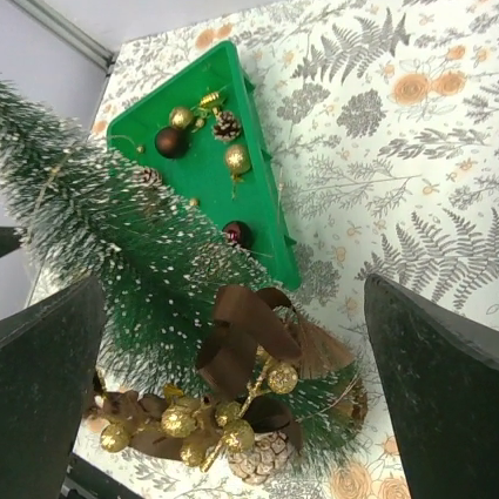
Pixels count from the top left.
Question: A cursor meant for the ribbed gold ball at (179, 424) was placed on the pinecone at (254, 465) by mistake. Which direction, as seen in this photo, corrects it: left or right?
Answer: left

Question: Trimming the picture from its right side, which would disappear sooner: the ribbed gold ball or the pinecone?
Answer: the pinecone

